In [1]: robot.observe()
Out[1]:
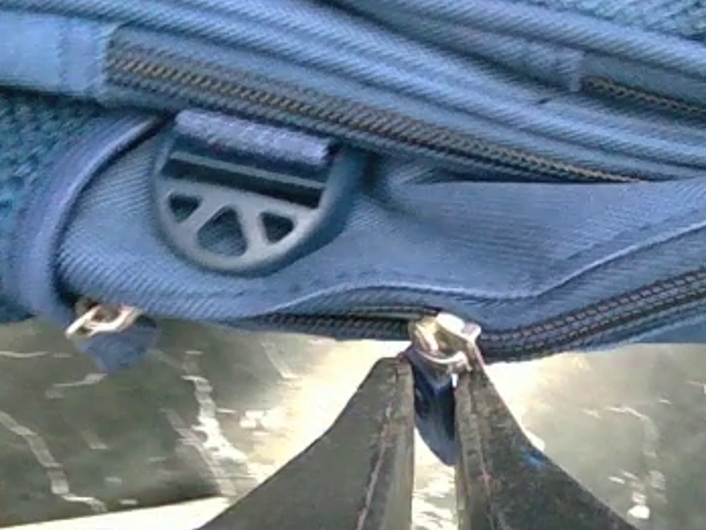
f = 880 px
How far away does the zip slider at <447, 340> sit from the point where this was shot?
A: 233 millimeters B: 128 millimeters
B
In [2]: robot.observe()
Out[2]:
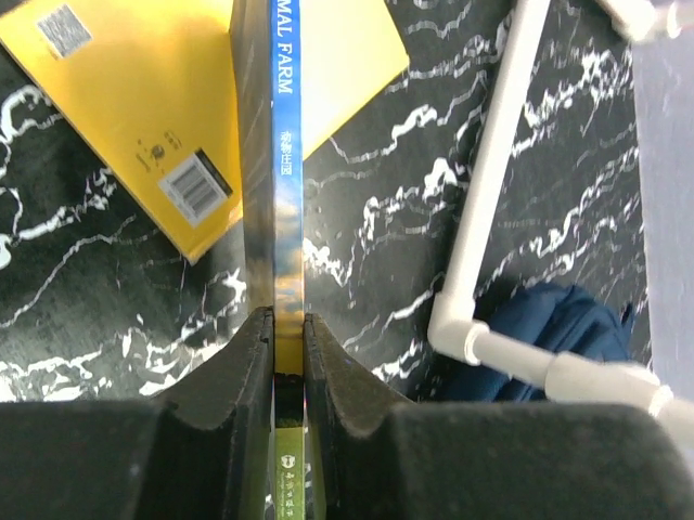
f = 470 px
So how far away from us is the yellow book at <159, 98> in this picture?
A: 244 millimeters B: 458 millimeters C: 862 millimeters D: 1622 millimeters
A
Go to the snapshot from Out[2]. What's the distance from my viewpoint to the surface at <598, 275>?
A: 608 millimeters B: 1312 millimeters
A
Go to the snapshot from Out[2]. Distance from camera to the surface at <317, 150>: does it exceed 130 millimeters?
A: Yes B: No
A
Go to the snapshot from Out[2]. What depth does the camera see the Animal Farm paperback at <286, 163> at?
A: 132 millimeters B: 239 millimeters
A
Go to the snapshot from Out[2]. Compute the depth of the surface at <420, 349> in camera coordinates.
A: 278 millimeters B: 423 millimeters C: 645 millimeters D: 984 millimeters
B
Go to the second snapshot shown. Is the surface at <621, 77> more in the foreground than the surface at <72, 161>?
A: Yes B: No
B
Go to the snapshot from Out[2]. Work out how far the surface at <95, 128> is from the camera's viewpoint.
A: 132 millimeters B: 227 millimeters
B
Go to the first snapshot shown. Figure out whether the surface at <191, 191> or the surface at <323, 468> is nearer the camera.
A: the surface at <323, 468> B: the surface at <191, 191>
A
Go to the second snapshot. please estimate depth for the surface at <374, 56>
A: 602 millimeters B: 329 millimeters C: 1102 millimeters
B
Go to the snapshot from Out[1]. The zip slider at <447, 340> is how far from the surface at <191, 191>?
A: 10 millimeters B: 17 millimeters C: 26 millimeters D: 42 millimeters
D
